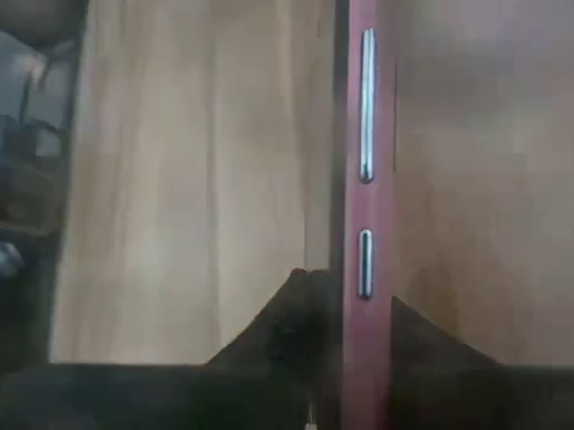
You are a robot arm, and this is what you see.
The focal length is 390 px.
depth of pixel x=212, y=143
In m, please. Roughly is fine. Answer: 0.20 meters
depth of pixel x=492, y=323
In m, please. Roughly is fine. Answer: 0.12 meters
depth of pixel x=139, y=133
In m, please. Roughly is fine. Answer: 0.24 meters
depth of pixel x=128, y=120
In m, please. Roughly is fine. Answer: 0.25 meters
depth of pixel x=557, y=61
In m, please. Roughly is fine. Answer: 0.12 meters
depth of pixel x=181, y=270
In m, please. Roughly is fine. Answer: 0.19 meters
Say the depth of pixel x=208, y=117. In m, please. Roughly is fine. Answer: 0.21 meters
